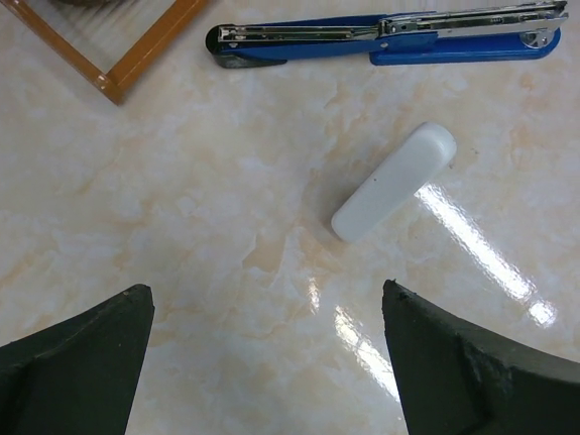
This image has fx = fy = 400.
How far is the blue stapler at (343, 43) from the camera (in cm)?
31.6
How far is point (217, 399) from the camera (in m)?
0.320
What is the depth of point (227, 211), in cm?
33.4
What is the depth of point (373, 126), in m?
0.332
